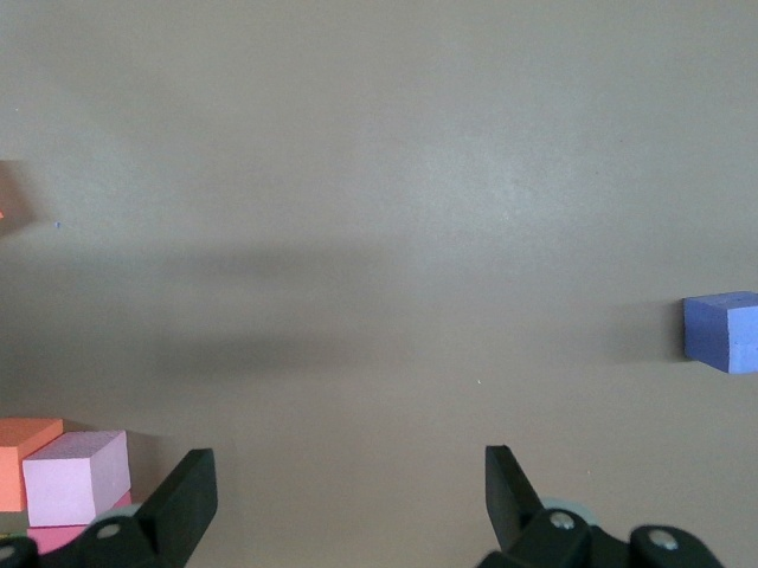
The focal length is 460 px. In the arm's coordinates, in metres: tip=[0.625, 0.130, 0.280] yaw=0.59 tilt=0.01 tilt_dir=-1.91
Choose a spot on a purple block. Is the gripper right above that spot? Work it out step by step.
Purple block: at (720, 331)
Going straight down, the gripper lands at: (370, 311)
Gap right in the image ~ 0.309 m
Gap up in the image ~ -0.014 m
Image right, in the arm's axes = (cos(yaw), sin(yaw)) = (cos(0.59), sin(0.59)) = (0.831, 0.556)
Image up, in the arm's axes = (-sin(yaw), cos(yaw)) = (-0.556, 0.831)
Move = gap right * image right + gap up * image up = 0.309 * (0.831, 0.556) + (-0.014) * (-0.556, 0.831) = (0.265, 0.160) m
Goal = tip + move = (0.625, 0.130) + (0.265, 0.160) = (0.890, 0.290) m
Length of the move = sqrt(0.265**2 + 0.160**2) = 0.310 m
Lined up (within 0.02 m)? 0.310 >= 0.02, so no
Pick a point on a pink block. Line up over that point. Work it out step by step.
Pink block: at (78, 477)
Going straight down, the gripper lands at: (370, 311)
Gap right in the image ~ -0.260 m
Gap up in the image ~ -0.134 m
Image right, in the arm's axes = (cos(yaw), sin(yaw)) = (cos(0.59), sin(0.59)) = (0.831, 0.556)
Image up, in the arm's axes = (-sin(yaw), cos(yaw)) = (-0.556, 0.831)
Move = gap right * image right + gap up * image up = -0.260 * (0.831, 0.556) + (-0.134) * (-0.556, 0.831) = (-0.142, -0.256) m
Goal = tip + move = (0.625, 0.130) + (-0.142, -0.256) = (0.483, -0.126) m
Length of the move = sqrt((-0.142)**2 + (-0.256)**2) = 0.293 m
Lined up before the move (within 0.02 m)? 0.293 >= 0.02, so no
